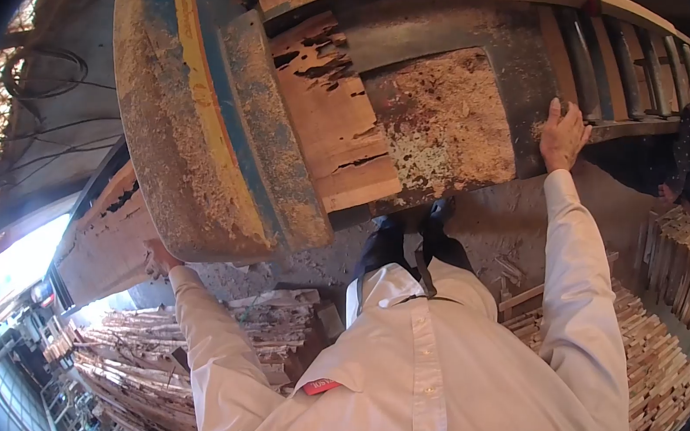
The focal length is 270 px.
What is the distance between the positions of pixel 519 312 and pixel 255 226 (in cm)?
183.1

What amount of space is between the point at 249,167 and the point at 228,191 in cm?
6.7

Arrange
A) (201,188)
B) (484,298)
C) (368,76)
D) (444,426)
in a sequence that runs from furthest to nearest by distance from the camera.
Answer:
(484,298), (368,76), (201,188), (444,426)

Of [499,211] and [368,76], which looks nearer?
[368,76]

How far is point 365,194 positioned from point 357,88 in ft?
0.604

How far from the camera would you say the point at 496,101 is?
407 millimetres

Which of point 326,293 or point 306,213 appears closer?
point 306,213

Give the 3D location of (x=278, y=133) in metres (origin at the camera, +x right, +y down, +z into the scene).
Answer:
(-0.088, -0.109, 0.333)

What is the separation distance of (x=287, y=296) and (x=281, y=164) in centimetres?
129.9

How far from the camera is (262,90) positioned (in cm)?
31.8

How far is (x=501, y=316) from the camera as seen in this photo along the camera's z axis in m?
1.459

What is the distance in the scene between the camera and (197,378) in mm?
290

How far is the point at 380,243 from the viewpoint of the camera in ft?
3.176

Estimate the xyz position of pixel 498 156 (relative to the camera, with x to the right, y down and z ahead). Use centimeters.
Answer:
(29.3, -11.9, 44.4)

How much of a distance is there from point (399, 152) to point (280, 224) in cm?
25.6

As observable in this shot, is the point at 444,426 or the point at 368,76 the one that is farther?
the point at 368,76

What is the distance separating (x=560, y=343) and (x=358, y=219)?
0.414 meters

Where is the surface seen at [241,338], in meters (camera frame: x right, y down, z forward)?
(-0.177, 0.201, 0.388)

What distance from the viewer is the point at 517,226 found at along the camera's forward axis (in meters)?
1.349

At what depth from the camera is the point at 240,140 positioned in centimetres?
31.8

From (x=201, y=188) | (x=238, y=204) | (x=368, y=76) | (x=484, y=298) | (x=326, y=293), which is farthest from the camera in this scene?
(x=326, y=293)

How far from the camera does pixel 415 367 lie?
9.97 inches

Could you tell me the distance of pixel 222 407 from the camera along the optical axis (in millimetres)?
232
